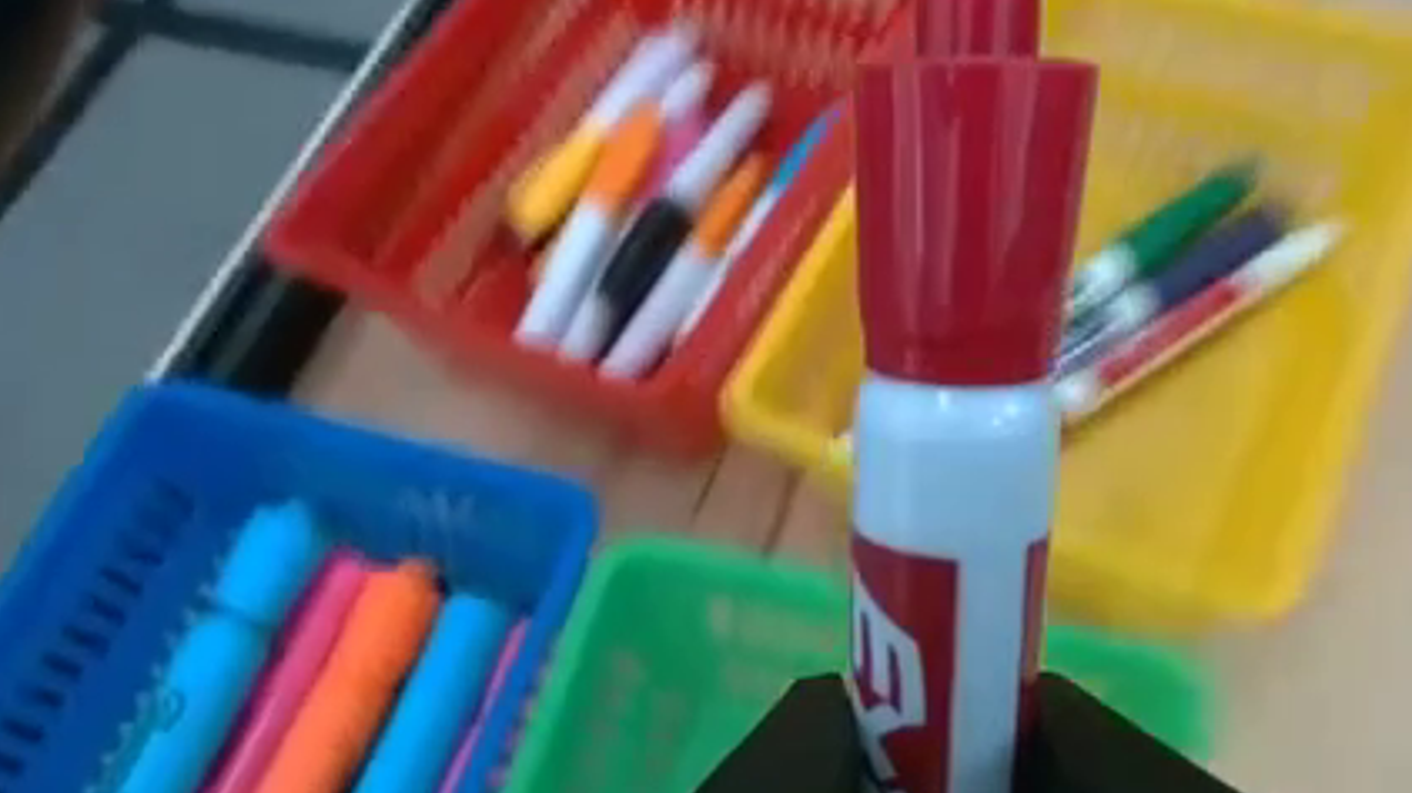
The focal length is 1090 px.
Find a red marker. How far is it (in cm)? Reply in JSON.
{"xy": [972, 112], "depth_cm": 6.8}
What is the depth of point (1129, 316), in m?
0.265
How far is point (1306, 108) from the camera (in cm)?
26.1
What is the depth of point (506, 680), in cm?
19.4
